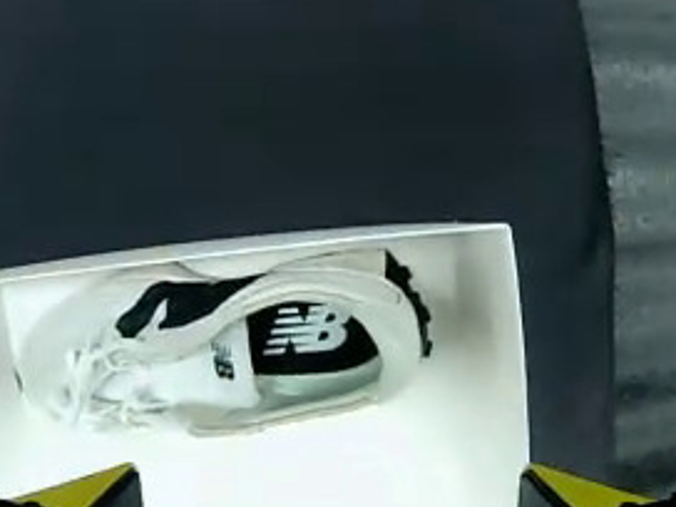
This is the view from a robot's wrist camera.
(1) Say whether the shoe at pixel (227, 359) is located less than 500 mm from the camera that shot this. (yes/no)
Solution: yes
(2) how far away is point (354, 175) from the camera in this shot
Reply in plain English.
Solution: Looks like 354 mm.
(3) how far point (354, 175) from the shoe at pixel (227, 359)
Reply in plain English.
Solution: ~150 mm
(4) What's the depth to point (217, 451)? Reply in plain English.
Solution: Looks like 371 mm.
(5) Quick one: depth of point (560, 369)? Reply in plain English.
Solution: Maybe 351 mm.
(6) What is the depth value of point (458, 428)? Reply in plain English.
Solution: Its depth is about 355 mm.
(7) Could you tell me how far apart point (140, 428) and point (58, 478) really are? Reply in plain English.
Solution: The distance is about 177 mm.
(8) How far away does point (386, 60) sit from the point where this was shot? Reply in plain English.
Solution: Its depth is about 347 mm.
